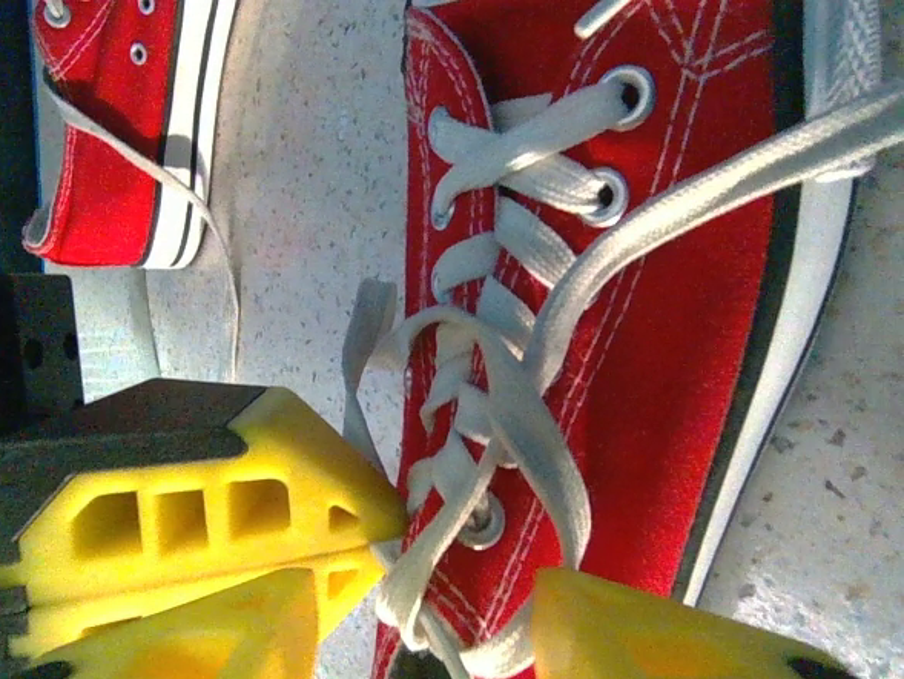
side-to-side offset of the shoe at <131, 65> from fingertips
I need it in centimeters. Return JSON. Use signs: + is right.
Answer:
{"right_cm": -12.0}
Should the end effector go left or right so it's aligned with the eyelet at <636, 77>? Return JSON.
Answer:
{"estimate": "right"}
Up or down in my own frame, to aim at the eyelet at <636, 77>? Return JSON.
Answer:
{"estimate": "up"}
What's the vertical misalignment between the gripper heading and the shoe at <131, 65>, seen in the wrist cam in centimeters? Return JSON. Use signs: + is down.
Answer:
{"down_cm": -7.8}
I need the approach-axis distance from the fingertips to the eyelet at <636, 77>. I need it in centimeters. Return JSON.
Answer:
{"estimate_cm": 3.9}
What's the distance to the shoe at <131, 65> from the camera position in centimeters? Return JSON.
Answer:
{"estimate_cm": 24.7}
